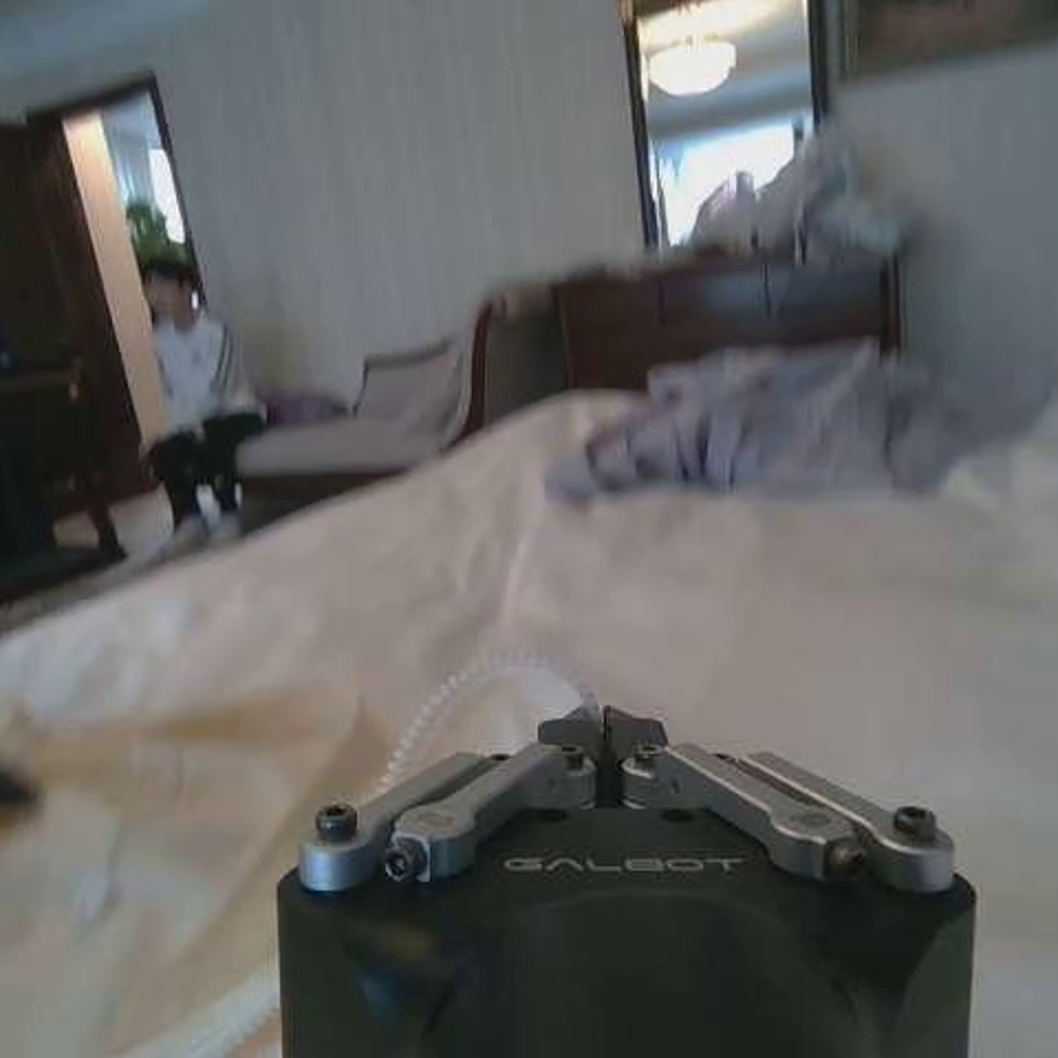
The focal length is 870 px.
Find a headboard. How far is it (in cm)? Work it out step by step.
Pixel: (629, 325)
Endpoints: (565, 339), (897, 290)
Size in the image = √((897 - 565)² + (339 - 290)²) = 336 px
Actual size ≈ 112.2 cm
Depth = focal length × actual size / size in the image = 870 × 112.2 / 336 = 290.5 cm
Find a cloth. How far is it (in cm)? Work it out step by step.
Pixel: (201, 369)
Endpoints: (189, 328), (212, 415)
Size in the image = √((212 - 189)² + (415 - 328)²) = 90 px
Actual size ≈ 37.6 cm
Depth = focal length × actual size / size in the image = 870 × 37.6 / 90 = 363.5 cm
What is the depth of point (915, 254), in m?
3.033
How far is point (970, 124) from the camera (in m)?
2.854
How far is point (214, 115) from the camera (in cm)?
404.5
